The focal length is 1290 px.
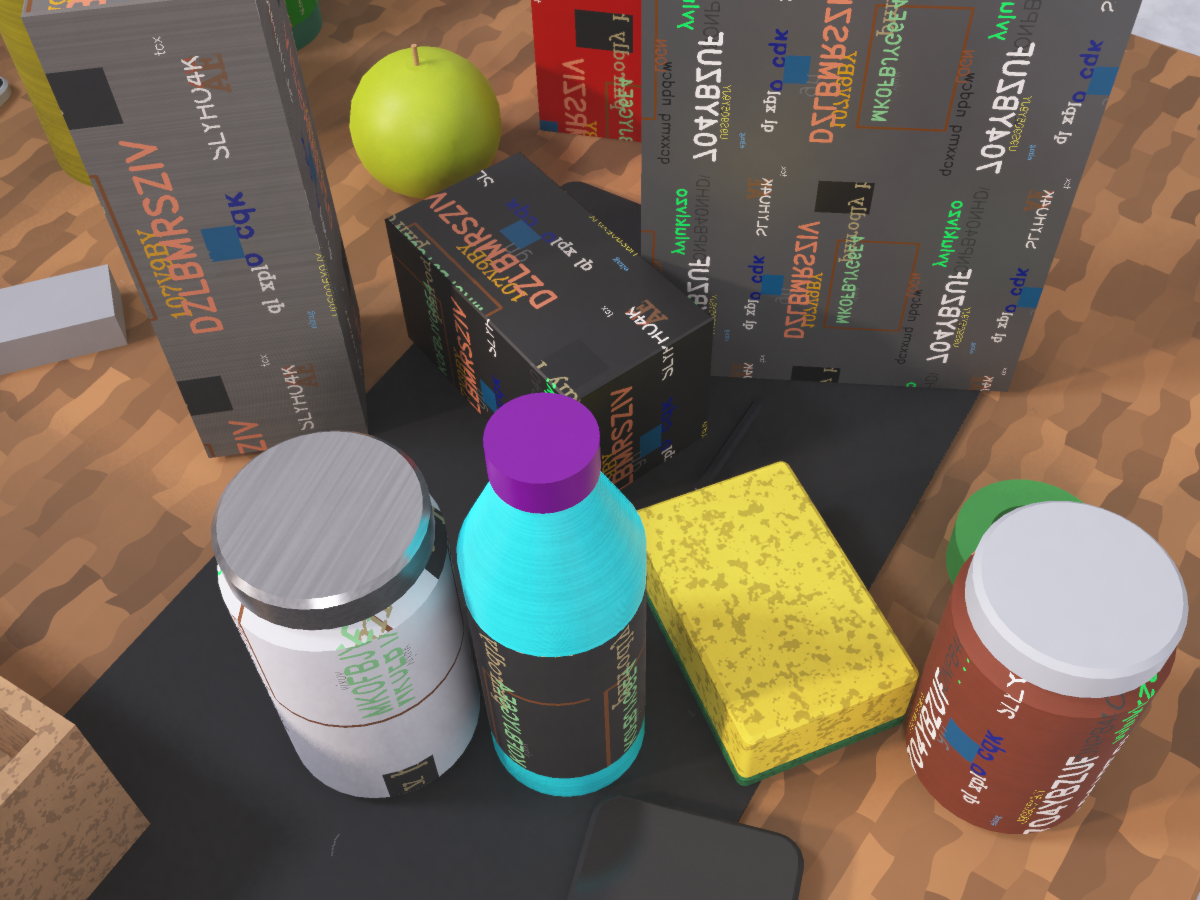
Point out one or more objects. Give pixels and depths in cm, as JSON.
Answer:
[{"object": "sponge", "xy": [771, 623], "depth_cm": 44.3}, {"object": "bottle", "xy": [556, 599], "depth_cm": 35.0}]

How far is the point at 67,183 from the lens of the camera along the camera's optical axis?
0.654 meters

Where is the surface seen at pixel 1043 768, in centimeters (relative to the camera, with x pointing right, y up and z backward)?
(13.3, -9.6, -38.8)

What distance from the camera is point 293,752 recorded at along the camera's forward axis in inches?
17.94

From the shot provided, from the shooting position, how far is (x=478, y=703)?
0.454 metres

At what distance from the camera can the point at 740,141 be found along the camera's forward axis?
0.460m

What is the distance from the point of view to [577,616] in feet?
1.160

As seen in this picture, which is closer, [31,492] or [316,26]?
[31,492]

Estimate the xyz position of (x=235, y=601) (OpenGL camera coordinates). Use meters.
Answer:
(-0.104, -0.043, -0.367)

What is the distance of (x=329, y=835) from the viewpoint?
437 mm

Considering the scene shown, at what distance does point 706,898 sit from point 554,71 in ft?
1.329

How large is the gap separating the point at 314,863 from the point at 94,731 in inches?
3.88

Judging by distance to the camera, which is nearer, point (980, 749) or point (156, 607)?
point (980, 749)

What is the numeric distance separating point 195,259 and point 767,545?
22.6 cm

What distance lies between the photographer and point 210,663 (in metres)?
0.479

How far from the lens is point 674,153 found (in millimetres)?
467

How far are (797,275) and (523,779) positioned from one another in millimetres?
219

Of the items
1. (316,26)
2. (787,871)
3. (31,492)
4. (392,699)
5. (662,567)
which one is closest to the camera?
(392,699)
